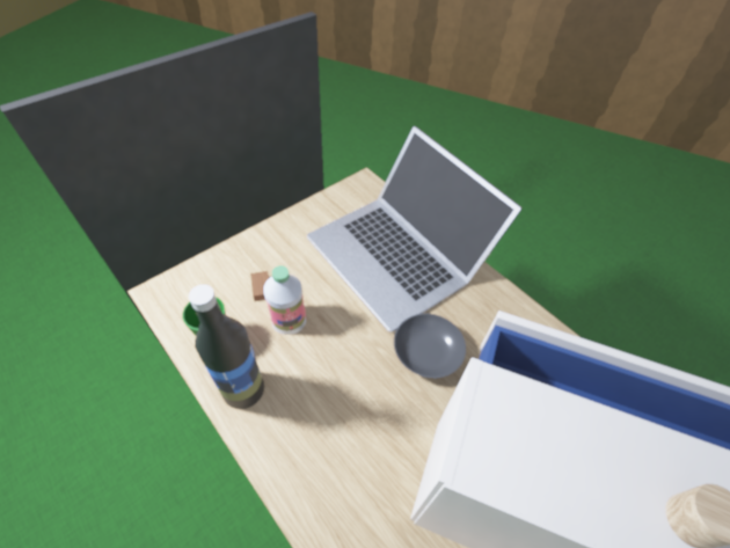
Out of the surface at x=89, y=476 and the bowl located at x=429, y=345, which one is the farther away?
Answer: the surface at x=89, y=476
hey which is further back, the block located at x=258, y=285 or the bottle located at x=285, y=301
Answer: the block
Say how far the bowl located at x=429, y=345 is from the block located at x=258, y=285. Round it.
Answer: 15 inches
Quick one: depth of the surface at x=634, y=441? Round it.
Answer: 20 inches
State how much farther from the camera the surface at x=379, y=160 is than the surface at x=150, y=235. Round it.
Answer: 59 inches
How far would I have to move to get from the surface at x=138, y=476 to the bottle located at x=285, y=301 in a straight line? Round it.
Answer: 46 inches
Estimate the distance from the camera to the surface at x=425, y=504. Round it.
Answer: 23 inches
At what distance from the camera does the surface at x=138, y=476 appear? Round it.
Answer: 60 inches
